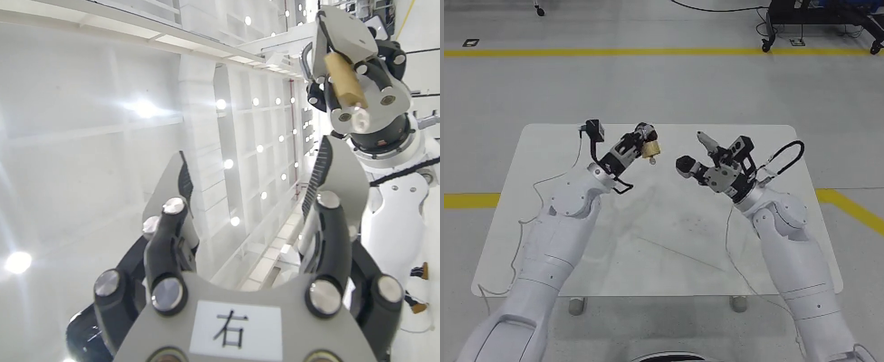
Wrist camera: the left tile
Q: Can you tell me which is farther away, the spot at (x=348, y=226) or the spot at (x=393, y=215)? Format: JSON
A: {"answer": "spot at (x=393, y=215)"}
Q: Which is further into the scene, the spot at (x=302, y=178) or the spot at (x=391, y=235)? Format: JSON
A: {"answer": "spot at (x=302, y=178)"}
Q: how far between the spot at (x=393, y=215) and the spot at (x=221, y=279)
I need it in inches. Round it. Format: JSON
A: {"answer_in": 190}
